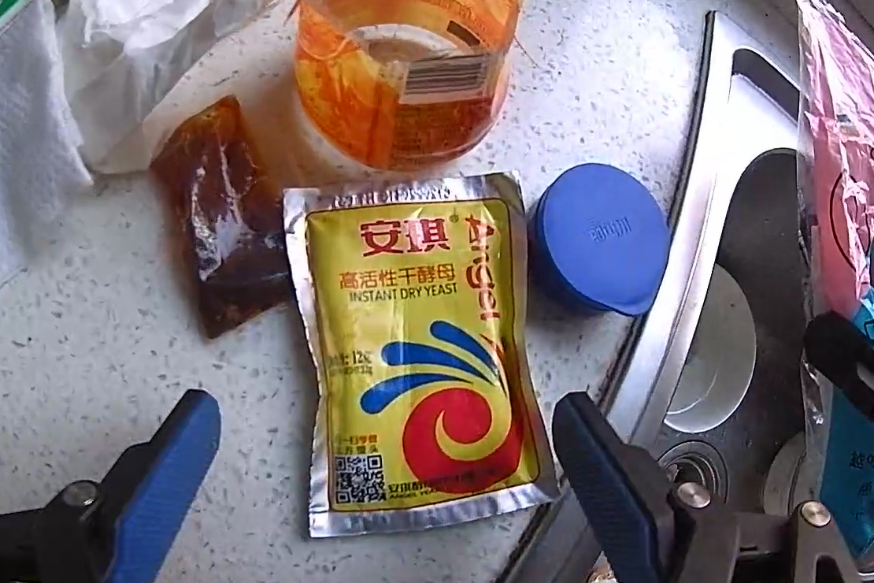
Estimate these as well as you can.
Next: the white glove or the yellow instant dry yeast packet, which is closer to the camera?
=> The yellow instant dry yeast packet.
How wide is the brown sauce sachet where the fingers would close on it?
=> Roughly 1.2 inches.
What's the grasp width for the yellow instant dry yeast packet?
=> Roughly 2.2 inches.
